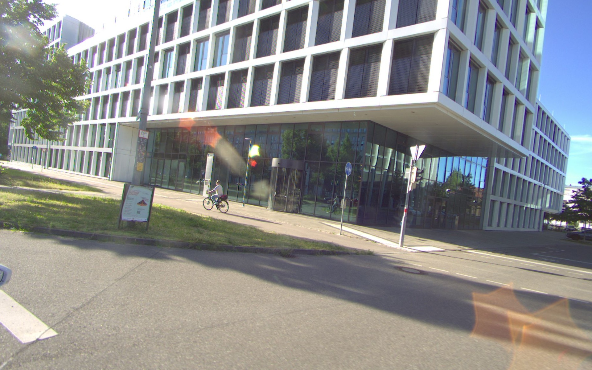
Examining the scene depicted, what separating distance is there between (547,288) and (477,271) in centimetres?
166

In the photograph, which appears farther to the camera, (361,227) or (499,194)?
(499,194)

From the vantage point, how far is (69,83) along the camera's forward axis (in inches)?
677

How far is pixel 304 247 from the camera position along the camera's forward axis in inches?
345

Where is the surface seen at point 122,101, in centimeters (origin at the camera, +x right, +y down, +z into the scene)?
(-2031, -1026, 3530)

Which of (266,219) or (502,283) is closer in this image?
(502,283)

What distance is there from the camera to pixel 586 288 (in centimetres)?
852

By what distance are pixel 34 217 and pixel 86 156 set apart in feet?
132

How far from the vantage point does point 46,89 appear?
54.5 ft

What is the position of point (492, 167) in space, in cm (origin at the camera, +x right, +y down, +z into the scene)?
(2107, -270, 3284)

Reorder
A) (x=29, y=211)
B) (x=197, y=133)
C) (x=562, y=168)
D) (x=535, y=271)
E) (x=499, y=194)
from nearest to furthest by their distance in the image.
(x=29, y=211) < (x=535, y=271) < (x=197, y=133) < (x=499, y=194) < (x=562, y=168)

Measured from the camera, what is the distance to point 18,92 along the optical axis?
630 inches

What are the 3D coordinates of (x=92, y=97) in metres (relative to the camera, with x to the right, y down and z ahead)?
(-26.75, -12.10, 39.80)

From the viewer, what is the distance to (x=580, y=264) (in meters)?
14.9

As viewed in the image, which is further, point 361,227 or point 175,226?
point 361,227

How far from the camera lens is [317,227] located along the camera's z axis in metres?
15.5

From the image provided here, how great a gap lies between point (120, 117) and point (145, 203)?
33.5 m

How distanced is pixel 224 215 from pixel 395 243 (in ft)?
28.0

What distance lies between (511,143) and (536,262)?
11777 mm

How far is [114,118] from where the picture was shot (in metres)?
36.2

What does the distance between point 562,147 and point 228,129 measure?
5894 cm

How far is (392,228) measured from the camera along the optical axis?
20521 mm

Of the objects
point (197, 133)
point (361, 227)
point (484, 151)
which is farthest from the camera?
point (197, 133)
